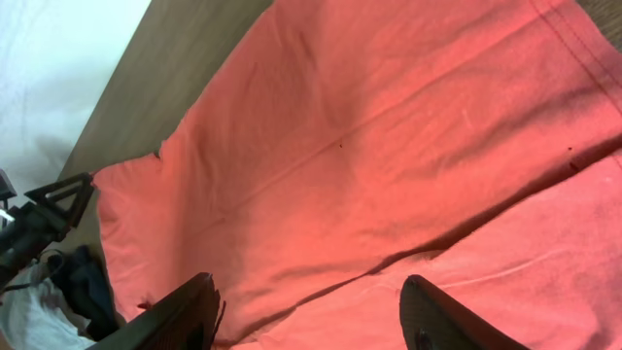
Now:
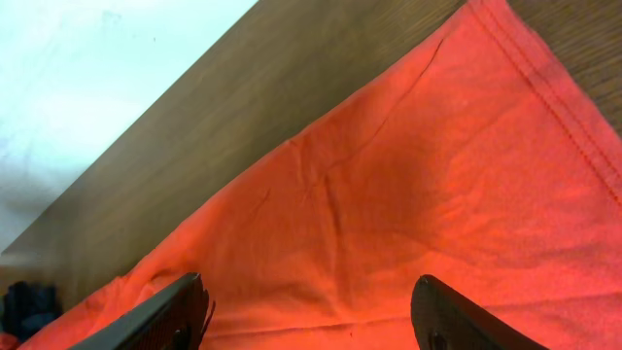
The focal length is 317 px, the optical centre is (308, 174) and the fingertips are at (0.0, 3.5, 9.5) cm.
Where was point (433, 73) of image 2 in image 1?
out of view
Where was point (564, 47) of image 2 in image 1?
out of view
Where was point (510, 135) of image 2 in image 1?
out of view
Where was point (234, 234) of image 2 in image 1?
[233, 108]
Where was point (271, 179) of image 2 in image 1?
[256, 51]
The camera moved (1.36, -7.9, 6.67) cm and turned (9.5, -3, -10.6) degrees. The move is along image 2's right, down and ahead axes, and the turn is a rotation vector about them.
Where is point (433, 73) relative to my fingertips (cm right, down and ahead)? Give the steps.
In image 1: out of view, so can't triangulate
Depth by eye ≈ 19.9 cm
Right of the camera ≈ 8.0 cm
Down from the camera ≈ -6.4 cm
From the fingertips = (right, down, depth) − fingertips = (8.0, -6.4, 19.9) − (0.0, 3.5, 9.5) = (8.0, -9.9, 10.4) cm
Would the fingertips close on that exact spot? no
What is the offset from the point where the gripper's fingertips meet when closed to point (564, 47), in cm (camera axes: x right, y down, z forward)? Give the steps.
In image 1: out of view, so can't triangulate
Depth by eye ≈ 16.0 cm
Right of the camera ≈ 13.1 cm
Down from the camera ≈ -6.5 cm
From the fingertips = (right, down, depth) − fingertips = (13.1, -6.5, 16.0) − (0.0, 3.5, 9.5) = (13.1, -10.0, 6.5) cm
Would the fingertips close on that exact spot? no
